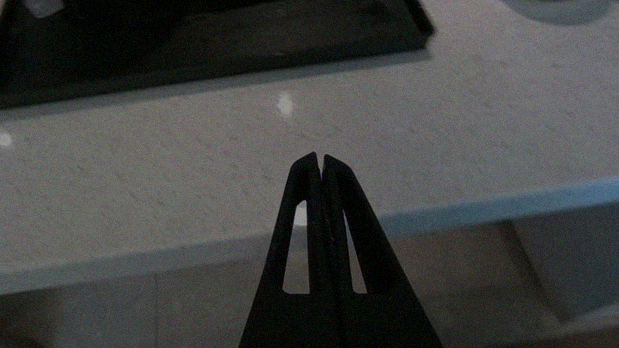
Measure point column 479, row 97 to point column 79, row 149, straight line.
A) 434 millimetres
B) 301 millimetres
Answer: B
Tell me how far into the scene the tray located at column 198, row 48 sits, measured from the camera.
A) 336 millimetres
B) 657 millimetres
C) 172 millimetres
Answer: A
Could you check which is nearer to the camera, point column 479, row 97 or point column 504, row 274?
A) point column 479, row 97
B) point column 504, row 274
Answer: A
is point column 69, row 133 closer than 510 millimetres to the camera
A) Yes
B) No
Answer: A
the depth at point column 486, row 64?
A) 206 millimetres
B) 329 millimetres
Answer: B
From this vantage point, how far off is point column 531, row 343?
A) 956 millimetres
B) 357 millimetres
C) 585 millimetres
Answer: A
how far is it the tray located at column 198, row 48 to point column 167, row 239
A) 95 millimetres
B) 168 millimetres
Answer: B
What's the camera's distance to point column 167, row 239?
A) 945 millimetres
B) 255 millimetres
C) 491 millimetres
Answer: B
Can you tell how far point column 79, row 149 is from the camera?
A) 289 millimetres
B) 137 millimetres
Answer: A
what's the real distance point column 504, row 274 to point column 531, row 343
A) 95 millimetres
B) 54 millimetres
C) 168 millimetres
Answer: C
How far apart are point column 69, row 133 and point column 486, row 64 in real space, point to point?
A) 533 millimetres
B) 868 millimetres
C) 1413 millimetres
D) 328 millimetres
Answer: D
